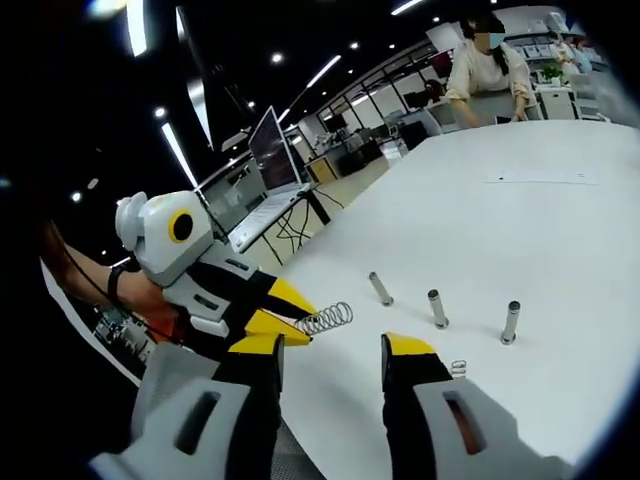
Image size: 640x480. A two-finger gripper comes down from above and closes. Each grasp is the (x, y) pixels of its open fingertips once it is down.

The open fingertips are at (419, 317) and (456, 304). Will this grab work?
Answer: Yes

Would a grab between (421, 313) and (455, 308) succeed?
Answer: Yes

